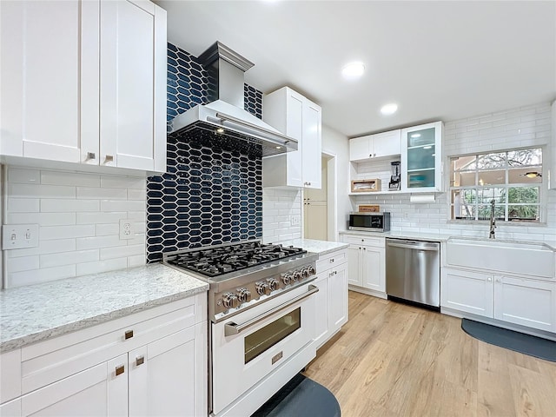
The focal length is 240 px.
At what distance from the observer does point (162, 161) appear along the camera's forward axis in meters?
1.45

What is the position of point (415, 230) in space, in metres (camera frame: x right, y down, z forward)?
(2.12, 0.34, 3.76)

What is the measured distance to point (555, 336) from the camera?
2.40 metres

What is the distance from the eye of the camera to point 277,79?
2.30 meters

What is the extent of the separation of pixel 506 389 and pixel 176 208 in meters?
2.76

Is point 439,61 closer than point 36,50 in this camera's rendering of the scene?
No

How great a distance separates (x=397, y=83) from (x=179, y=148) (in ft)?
6.92

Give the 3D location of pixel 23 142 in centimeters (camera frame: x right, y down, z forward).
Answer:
(-105, -27, 101)

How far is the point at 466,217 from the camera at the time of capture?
3410mm

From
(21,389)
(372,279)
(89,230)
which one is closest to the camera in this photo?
(21,389)

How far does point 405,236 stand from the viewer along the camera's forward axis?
10.6 feet

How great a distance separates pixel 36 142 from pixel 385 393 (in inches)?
99.3

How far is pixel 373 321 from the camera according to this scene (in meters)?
2.85

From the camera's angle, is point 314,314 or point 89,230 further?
point 314,314

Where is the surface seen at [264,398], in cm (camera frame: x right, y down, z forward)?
(-9, 122, 156)

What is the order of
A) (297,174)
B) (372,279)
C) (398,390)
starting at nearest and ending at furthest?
(398,390)
(297,174)
(372,279)

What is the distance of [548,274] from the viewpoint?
7.80 feet

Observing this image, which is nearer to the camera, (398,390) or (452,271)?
(398,390)

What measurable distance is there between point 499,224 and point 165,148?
12.8ft

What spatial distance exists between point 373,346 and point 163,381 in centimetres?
196

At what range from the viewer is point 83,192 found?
142 cm

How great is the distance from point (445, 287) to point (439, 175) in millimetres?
1430

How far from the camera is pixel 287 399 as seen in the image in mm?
1700
